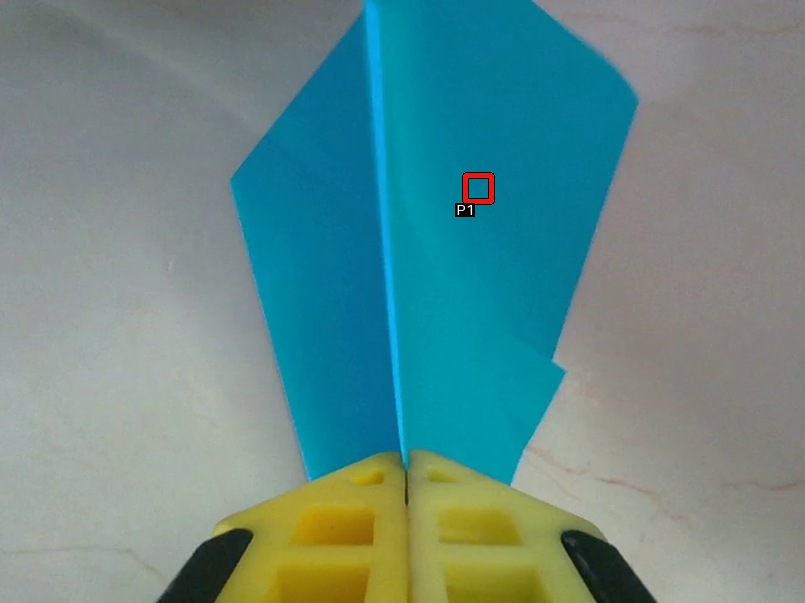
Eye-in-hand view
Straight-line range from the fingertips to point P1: 0.086m.
